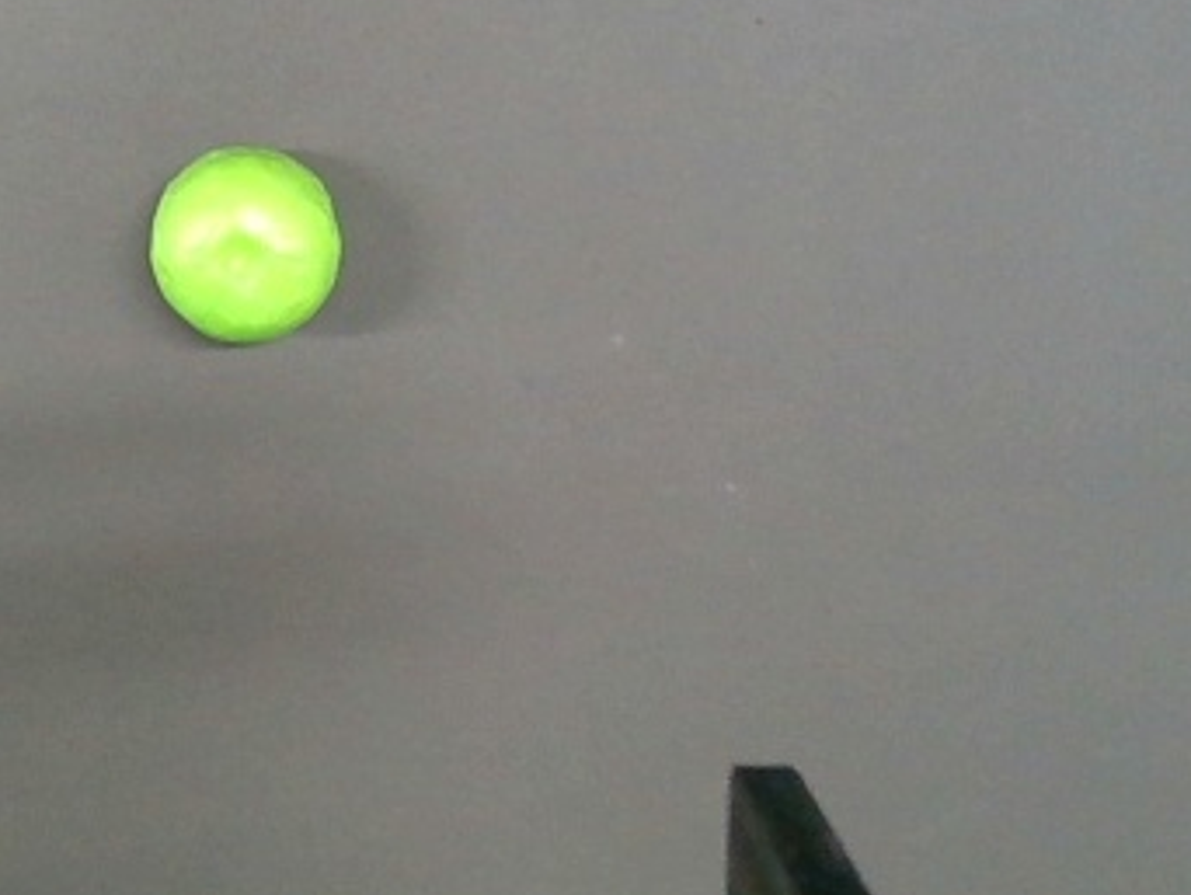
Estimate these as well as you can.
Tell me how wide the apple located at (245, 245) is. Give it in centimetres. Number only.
7.5
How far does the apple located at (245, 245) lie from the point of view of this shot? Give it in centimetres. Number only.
51.5
